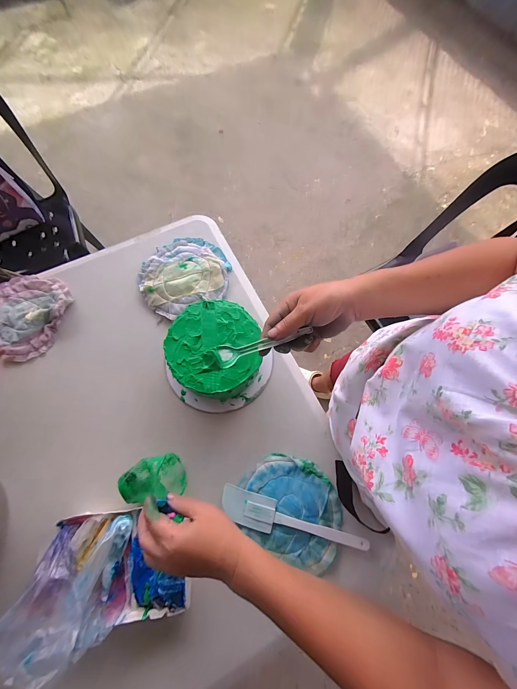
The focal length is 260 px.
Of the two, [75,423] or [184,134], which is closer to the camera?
[75,423]

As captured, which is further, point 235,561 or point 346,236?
point 346,236

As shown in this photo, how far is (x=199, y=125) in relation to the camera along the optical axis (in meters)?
1.58

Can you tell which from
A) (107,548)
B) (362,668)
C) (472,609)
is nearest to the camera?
(472,609)

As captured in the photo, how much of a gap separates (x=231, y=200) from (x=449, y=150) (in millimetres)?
1398

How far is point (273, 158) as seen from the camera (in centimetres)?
156.9

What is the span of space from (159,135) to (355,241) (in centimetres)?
131.7

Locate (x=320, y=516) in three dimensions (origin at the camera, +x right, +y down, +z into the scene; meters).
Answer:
(0.097, 0.269, 0.408)

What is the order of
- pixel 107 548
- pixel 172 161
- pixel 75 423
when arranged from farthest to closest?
pixel 172 161 → pixel 75 423 → pixel 107 548

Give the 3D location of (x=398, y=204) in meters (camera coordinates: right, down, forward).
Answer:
(0.800, -0.800, 1.494)

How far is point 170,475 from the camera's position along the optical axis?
41.9 centimetres

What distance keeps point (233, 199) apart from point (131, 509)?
1.62 meters

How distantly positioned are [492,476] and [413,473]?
0.05 m

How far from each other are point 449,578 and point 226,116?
2108mm

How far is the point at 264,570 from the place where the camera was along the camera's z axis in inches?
10.44

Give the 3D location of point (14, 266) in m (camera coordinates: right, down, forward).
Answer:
(-0.836, -0.268, 0.898)

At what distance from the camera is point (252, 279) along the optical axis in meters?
1.34

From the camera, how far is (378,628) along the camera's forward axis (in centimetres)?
23.8

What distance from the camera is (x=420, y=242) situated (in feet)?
2.79

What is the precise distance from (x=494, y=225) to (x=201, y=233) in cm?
183.6

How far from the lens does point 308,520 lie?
1.320 feet

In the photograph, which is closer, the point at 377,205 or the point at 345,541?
the point at 345,541

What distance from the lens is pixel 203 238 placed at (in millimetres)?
567
